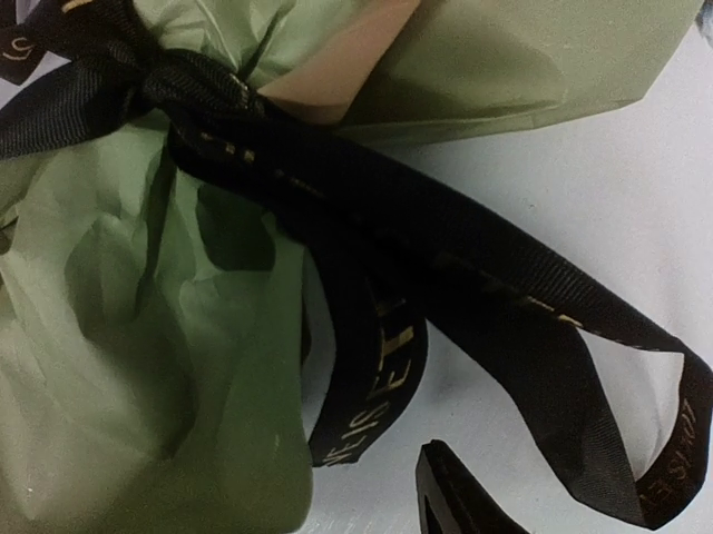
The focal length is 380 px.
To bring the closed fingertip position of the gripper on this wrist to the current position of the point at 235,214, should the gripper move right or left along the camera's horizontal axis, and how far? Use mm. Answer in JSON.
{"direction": "left", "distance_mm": 26}

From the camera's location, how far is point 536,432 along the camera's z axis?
0.10m

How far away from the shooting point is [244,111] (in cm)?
7.1

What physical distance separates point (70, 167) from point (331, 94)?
6.0 centimetres

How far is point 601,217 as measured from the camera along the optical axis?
0.374 feet

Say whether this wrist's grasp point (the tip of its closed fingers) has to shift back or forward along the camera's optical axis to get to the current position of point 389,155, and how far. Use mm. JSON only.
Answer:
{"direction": "forward", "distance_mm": 19}

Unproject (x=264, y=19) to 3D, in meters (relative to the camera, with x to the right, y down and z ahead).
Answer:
(-0.018, -0.055, 0.071)

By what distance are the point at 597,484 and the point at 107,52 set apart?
180mm

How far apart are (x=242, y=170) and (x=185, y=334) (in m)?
0.04

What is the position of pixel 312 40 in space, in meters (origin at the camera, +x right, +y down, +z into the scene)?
(-0.008, -0.048, 0.071)

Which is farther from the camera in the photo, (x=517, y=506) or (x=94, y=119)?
(x=517, y=506)

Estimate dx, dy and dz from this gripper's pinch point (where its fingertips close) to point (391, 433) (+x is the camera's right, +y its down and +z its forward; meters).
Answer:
(0.011, -0.002, 0.013)

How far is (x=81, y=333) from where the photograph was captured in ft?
0.21

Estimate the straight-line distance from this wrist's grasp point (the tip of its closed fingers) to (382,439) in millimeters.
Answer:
15

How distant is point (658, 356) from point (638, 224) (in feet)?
0.17

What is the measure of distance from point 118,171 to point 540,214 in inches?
4.70

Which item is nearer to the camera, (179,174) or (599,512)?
(179,174)

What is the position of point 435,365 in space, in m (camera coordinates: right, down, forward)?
(0.025, 0.029, 0.109)

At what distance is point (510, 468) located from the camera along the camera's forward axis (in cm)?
10.8

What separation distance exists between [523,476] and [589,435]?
0.03 m

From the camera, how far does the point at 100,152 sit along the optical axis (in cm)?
6.9

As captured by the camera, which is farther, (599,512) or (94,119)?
(599,512)

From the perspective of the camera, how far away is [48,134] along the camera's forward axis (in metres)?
0.06

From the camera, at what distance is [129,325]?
7.4 cm

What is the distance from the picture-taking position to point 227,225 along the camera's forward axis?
0.08 meters
